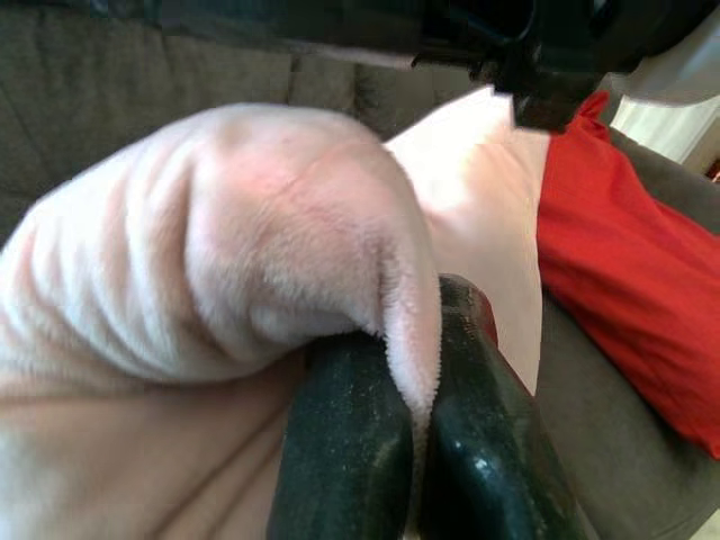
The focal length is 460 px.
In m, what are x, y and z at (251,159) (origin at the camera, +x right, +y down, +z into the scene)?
(-0.016, -0.015, 0.063)

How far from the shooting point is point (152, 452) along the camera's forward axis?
0.261 feet

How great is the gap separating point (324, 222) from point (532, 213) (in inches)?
6.89

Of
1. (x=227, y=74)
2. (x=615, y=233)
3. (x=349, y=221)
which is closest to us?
(x=349, y=221)

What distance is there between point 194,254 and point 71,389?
39mm

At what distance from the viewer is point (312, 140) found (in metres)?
0.064

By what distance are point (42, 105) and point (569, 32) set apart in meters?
0.466

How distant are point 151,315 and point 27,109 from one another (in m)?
0.443

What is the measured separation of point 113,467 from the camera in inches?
3.03

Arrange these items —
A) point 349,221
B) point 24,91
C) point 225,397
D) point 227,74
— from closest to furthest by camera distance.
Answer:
point 349,221 → point 225,397 → point 24,91 → point 227,74

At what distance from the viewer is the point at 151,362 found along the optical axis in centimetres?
7.1

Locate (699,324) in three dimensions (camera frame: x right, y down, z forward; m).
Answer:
(0.394, 0.071, 0.529)

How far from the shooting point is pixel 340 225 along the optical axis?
0.192 ft

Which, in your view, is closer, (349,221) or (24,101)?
(349,221)

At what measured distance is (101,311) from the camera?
70mm

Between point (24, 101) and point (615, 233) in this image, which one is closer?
point (24, 101)

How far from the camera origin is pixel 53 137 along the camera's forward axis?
407 mm

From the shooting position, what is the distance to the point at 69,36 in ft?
1.330

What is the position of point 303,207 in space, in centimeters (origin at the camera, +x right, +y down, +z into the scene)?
(-0.8, -0.8, 5.9)

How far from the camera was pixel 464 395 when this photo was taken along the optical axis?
0.057m

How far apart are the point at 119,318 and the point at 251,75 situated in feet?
1.639

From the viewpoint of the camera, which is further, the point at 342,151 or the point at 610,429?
the point at 610,429
